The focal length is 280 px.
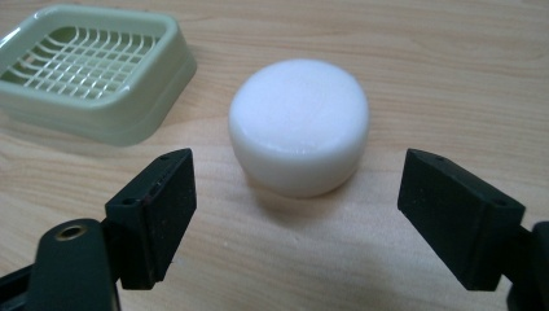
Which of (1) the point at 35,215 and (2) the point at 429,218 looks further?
(1) the point at 35,215

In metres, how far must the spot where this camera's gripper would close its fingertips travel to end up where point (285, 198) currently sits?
0.031

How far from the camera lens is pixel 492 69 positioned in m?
0.173

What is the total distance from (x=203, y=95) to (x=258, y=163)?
0.087 metres

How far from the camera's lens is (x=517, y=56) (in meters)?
0.177

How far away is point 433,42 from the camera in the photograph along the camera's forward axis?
19.1 centimetres

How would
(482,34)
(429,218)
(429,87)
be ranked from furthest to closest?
(482,34)
(429,87)
(429,218)

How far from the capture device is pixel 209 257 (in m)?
0.128

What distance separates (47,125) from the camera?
177 mm

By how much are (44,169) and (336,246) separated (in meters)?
0.170

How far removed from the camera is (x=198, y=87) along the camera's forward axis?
0.189 m

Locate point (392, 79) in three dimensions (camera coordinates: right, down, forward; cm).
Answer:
(7.5, -4.8, 17.6)

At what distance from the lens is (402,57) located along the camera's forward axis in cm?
18.6

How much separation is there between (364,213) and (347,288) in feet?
0.113

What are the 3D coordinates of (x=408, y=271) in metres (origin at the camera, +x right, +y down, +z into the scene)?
(0.057, 0.048, 0.118)

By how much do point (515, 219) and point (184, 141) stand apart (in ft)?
0.491

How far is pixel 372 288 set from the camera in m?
0.116

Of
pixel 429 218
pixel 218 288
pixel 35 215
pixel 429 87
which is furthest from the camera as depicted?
pixel 429 87

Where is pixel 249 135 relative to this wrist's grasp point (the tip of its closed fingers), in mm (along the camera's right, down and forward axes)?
(-19, -17, 6)

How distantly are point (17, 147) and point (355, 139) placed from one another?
0.204m

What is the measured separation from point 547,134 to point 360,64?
0.106 meters

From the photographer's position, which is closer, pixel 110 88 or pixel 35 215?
pixel 35 215

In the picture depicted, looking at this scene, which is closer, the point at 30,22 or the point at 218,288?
the point at 218,288

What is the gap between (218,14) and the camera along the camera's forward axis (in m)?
0.234

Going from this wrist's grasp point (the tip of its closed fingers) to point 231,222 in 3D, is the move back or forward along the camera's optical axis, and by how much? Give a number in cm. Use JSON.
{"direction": "forward", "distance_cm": 2.4}

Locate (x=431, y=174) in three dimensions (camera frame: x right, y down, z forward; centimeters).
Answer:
(4.5, 0.5, 7.9)

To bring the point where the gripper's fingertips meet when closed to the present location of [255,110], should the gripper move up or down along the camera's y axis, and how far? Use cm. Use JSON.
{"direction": "up", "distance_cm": 2.8}
